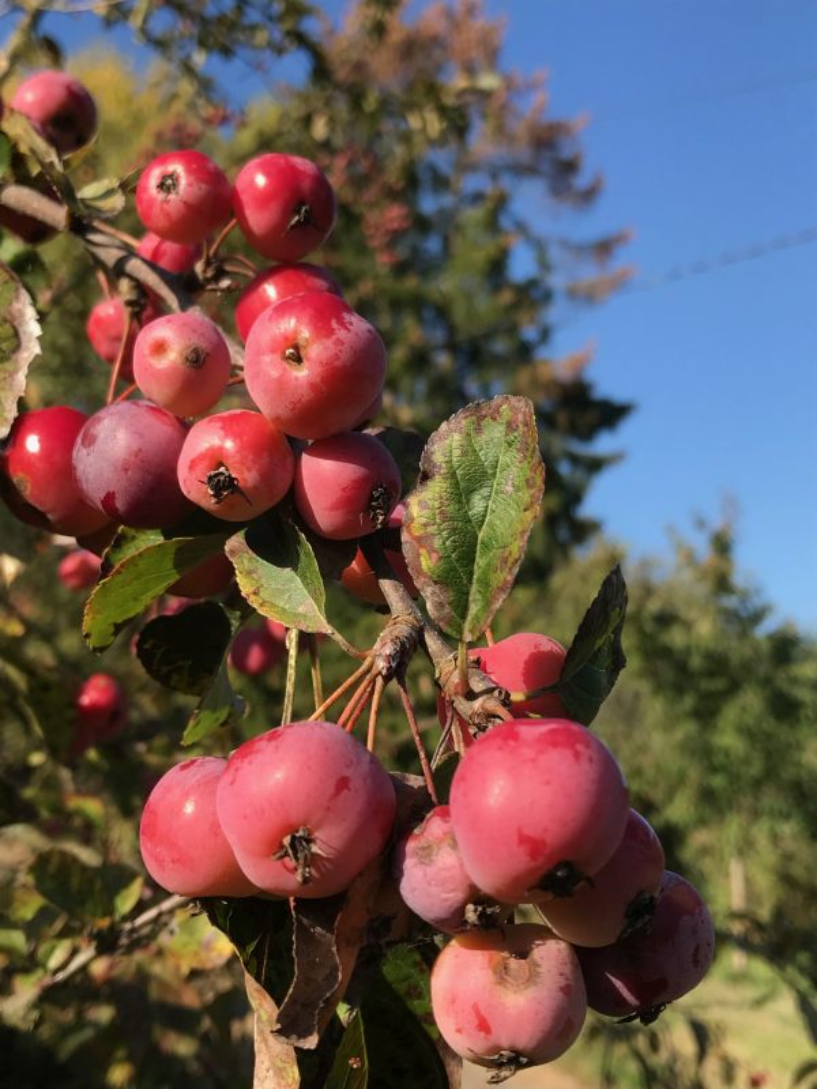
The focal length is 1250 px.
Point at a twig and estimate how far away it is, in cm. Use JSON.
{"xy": [417, 739], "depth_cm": 21.8}
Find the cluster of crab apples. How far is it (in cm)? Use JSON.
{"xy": [459, 862], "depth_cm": 20.0}
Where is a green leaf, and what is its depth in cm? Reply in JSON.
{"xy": [473, 511], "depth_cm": 24.3}
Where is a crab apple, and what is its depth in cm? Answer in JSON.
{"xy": [537, 807], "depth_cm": 19.2}
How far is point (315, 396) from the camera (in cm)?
25.0
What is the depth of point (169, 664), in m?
0.305
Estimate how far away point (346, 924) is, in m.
0.208
